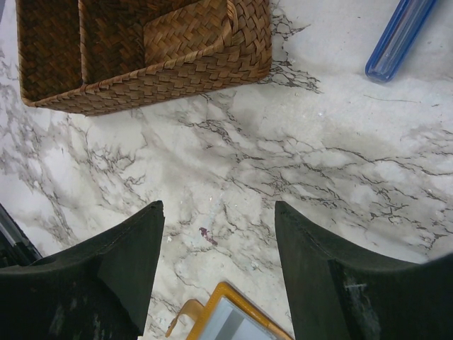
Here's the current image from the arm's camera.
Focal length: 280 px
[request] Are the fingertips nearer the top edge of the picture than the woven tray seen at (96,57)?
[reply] no
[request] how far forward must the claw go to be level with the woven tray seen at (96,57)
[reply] approx. 170 millimeters
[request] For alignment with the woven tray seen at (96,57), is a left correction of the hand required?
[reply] yes
